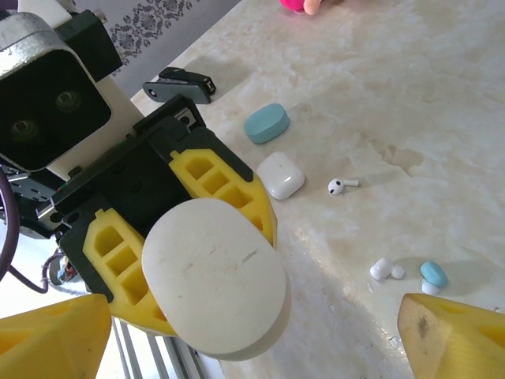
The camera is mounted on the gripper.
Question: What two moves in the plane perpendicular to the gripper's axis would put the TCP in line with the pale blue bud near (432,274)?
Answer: 14.4 cm to the right and 9.5 cm down

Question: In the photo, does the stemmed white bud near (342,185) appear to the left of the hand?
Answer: no

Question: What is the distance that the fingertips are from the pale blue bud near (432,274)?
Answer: around 21.3 cm

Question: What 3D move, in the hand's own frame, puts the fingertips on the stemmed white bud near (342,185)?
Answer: 9.3 cm to the right, 6.1 cm down and 22.3 cm forward

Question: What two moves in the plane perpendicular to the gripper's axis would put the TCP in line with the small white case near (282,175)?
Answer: 3.4 cm to the right and 6.3 cm down

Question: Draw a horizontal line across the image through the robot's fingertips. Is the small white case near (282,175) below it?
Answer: no

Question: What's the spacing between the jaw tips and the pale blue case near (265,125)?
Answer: around 33.0 cm

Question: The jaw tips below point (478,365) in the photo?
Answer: no

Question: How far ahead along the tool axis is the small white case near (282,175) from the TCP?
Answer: around 25.7 cm

